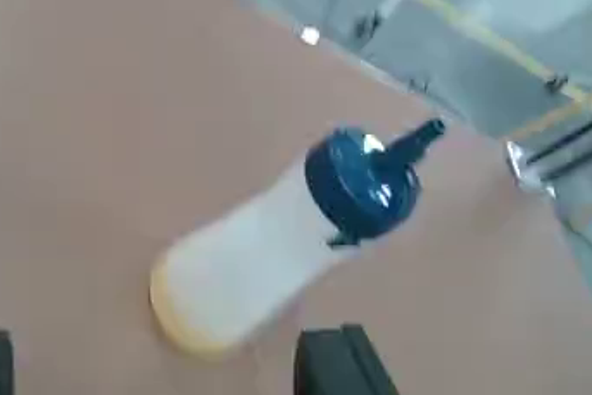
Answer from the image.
| the bottle at (232, 275) grip opening | 5 cm. |
| shallower of the dark blue cap at (361, 181) and the bottle at (232, 275) | The dark blue cap. |
